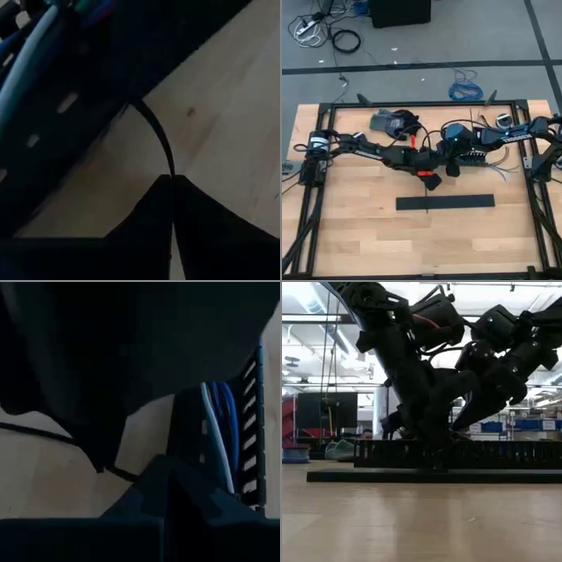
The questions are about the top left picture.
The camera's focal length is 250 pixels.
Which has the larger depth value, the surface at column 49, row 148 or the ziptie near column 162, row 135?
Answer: My answer is the ziptie near column 162, row 135.
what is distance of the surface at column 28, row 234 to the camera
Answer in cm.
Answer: The surface at column 28, row 234 sits about 12.1cm away.
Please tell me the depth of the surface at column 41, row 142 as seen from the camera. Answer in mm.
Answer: Estimated at 106mm.
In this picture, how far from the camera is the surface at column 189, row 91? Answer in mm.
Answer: Maybe 142mm.
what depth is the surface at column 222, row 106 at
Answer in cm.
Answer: Maybe 14.4cm.
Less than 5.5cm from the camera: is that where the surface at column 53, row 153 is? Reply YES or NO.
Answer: NO
